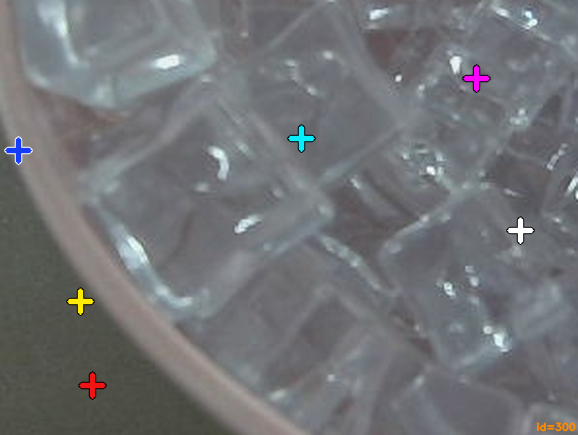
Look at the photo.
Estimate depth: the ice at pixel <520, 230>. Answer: 5.7 in
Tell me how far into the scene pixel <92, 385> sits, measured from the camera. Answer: 7.8 in
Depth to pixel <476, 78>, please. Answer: 6.2 in
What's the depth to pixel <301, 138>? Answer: 5.4 in
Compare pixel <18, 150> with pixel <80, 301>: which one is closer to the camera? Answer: pixel <18, 150>
